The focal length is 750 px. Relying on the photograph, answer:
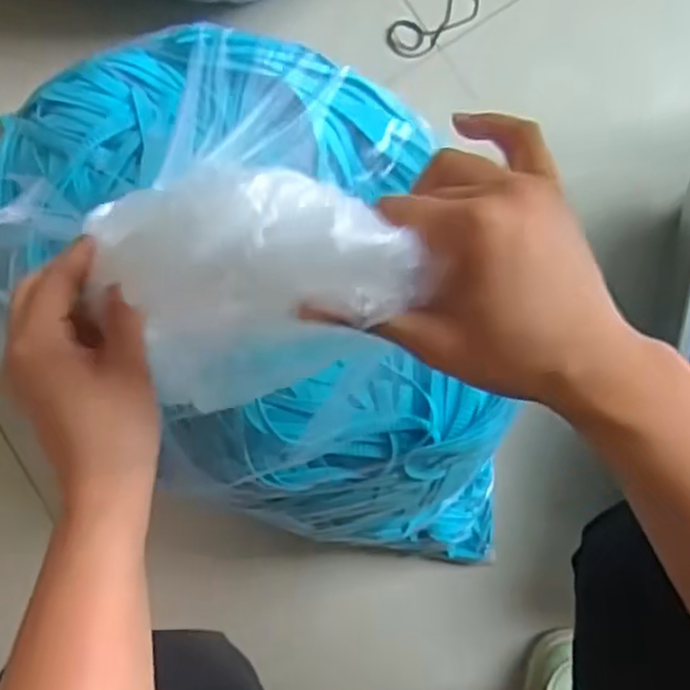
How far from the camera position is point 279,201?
27.9cm

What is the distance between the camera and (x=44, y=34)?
3.180 feet

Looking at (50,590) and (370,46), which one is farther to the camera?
(370,46)

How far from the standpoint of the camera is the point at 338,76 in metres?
0.62

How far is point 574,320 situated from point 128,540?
232 millimetres

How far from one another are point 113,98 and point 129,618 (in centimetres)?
43.0

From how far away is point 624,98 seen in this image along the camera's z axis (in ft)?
2.57

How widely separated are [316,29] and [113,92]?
28.0 centimetres

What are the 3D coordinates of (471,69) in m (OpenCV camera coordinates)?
(0.135, -0.294, 0.806)

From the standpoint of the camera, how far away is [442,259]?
0.958 feet

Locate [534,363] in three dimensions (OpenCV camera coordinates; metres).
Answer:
(0.074, 0.007, 0.294)

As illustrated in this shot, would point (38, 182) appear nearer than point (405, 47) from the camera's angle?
Yes

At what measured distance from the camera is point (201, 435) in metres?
0.59

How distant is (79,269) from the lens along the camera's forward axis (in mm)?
385

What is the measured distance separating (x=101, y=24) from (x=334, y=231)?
0.85 m

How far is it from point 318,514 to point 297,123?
12.78 inches

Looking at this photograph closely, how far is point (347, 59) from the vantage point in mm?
808

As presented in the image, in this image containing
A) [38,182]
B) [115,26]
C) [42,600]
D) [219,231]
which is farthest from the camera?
[115,26]

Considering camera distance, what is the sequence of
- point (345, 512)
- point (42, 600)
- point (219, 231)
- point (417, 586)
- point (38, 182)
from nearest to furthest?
point (219, 231) → point (42, 600) → point (38, 182) → point (345, 512) → point (417, 586)

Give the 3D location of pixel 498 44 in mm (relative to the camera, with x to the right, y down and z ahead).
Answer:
(164, -320, 804)

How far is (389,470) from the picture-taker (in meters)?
0.61

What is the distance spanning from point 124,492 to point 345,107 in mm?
376

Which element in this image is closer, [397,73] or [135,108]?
[135,108]
